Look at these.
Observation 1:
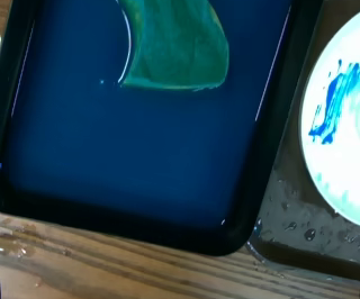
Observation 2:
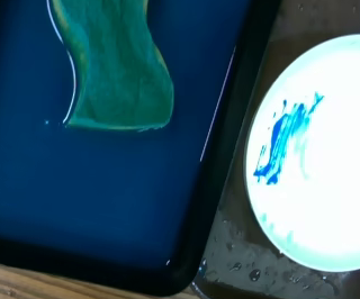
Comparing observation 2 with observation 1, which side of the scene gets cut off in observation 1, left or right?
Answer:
Right.
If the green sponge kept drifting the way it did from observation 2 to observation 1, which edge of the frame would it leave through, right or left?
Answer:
Right.
